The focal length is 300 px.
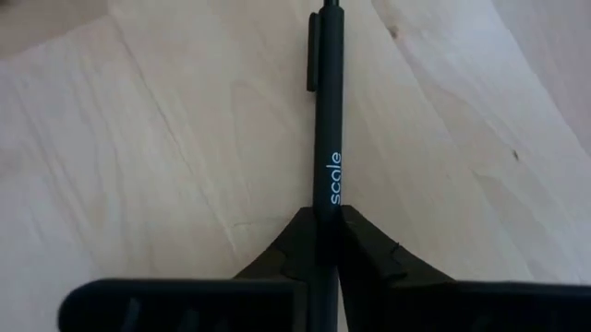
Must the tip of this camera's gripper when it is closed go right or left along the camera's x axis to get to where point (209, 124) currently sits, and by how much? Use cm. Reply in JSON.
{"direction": "left", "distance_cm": 3.6}

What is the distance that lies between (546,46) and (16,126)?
161 mm

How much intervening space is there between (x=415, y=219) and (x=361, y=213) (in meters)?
0.02

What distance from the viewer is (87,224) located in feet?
0.27

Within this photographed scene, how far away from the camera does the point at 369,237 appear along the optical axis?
0.251 feet

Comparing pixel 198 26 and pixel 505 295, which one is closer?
pixel 505 295

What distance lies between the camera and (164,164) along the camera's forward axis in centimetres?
8.5

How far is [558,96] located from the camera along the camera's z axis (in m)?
0.09

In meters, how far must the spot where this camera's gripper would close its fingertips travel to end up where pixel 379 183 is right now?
0.03

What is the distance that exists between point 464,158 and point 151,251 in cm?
9.6

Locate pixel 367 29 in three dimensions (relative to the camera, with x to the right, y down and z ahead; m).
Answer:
(0.021, -0.043, 0.091)

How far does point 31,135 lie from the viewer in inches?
3.28

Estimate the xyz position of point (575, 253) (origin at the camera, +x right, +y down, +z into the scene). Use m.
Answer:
(0.087, 0.026, 0.093)

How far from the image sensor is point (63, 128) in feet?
0.28

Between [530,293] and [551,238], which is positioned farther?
[551,238]

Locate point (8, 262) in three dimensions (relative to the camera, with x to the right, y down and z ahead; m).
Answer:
(-0.080, 0.026, 0.082)

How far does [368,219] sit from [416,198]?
0.02 meters

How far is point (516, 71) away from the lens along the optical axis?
3.68 inches

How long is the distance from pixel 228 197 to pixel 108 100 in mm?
44

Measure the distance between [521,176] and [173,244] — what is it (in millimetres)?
107

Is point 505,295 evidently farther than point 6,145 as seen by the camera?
No

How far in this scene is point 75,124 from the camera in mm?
84

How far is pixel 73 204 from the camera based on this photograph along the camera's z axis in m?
0.08

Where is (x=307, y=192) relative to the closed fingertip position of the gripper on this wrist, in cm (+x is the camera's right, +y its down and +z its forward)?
(-0.7, -1.2, -2.2)
